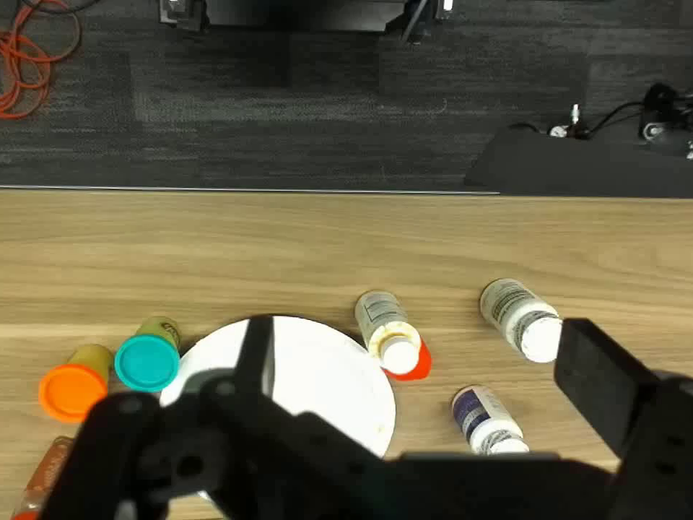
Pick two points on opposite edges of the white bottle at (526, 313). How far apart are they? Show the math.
Physical size ≈ 4.5 cm
Opposite edges: (506, 341), (539, 297)
Size in the image = √((539 - 506)² + (341 - 297)²) = 55 px
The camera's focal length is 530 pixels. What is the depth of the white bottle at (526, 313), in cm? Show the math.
Depth = focal length × physical size / size in the image = 530 × 4.5 / 55 = 43.4 cm
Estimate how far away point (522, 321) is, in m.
0.426
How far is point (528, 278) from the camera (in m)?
0.490
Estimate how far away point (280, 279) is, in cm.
47.1
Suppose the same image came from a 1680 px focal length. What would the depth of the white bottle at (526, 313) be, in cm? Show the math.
Depth = focal length × physical size / size in the image = 1680 × 4.5 / 55 = 137.5 cm
